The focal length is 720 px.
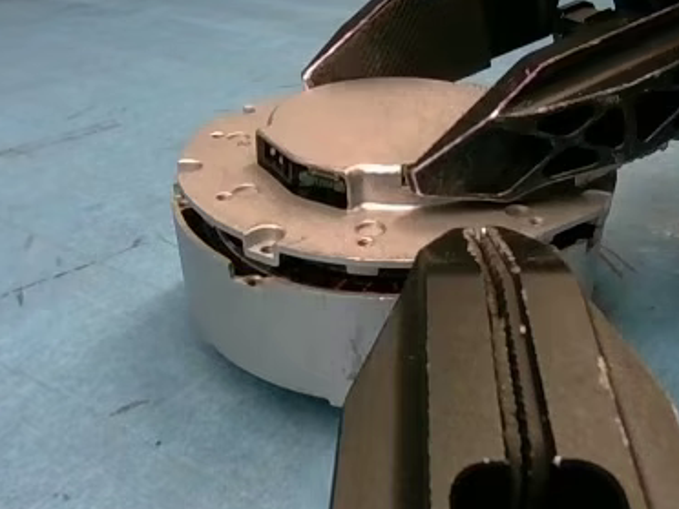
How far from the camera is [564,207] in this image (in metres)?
0.13

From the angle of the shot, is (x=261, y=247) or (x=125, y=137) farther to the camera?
(x=125, y=137)

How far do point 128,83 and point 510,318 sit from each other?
0.29 metres

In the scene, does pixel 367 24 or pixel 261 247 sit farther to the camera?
pixel 367 24

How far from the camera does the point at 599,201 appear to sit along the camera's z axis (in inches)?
5.32

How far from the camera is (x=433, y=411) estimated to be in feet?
0.21

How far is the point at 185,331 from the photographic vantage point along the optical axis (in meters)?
0.17

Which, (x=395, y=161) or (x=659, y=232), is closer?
(x=395, y=161)

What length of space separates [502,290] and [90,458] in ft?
0.30

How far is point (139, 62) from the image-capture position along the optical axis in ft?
1.19

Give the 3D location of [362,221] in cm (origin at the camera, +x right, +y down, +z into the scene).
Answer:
(0.4, -0.6, 12.4)

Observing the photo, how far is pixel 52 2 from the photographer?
483 mm

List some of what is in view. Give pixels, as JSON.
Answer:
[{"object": "short round silver metal ring", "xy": [272, 331]}]

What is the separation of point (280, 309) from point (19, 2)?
0.44 m

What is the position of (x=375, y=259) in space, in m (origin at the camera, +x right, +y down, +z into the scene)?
(0.006, 0.001, 0.115)

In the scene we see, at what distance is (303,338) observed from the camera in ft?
0.43

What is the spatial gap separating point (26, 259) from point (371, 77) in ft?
0.34

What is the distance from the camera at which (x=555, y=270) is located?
0.258 ft
